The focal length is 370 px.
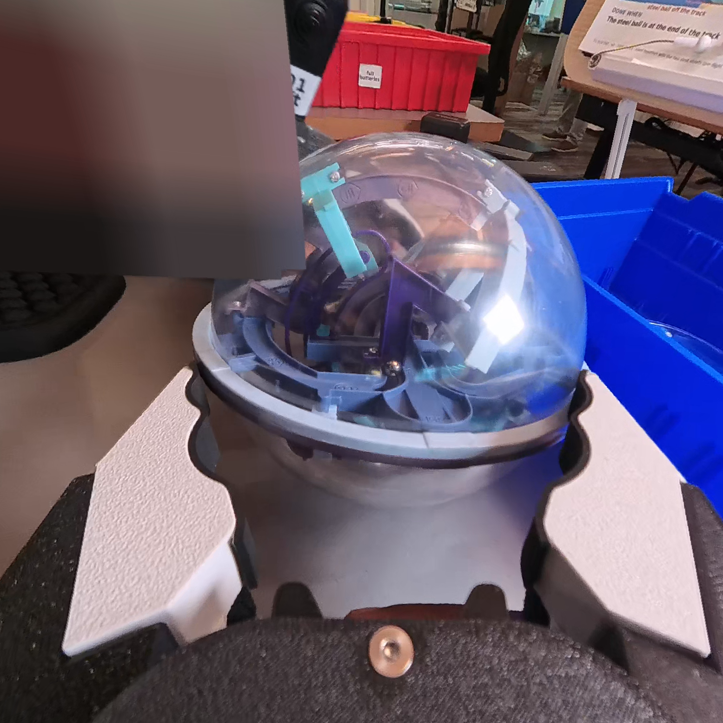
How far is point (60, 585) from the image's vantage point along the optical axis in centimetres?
6.2

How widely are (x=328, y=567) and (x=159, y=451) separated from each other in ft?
0.380

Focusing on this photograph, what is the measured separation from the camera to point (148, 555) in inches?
2.60

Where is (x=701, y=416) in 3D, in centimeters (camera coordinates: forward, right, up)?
(13.7, 13.6, -2.2)

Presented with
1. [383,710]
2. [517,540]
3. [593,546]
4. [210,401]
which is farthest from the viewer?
[210,401]

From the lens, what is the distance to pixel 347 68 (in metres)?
0.675

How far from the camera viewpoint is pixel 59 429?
22.8cm

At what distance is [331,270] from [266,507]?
0.132 m

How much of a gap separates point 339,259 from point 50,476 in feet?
0.651

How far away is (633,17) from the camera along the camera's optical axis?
0.359m

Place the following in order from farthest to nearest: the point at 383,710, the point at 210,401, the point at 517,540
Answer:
the point at 210,401 > the point at 517,540 > the point at 383,710

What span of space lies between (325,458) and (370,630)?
0.218ft

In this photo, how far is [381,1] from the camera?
3820 millimetres

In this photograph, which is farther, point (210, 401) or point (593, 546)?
point (210, 401)

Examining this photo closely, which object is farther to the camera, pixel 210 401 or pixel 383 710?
pixel 210 401

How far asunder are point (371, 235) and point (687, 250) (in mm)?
333

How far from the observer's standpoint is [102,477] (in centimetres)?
8.3

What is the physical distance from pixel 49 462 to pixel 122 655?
208mm

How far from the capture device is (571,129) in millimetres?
4061

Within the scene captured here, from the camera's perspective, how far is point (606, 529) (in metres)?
0.064

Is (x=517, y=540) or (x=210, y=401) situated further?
(x=210, y=401)

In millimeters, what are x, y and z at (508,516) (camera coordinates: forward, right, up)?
(190, 80, -84)

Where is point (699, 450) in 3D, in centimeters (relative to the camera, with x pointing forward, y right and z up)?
(14.1, 14.0, -3.7)
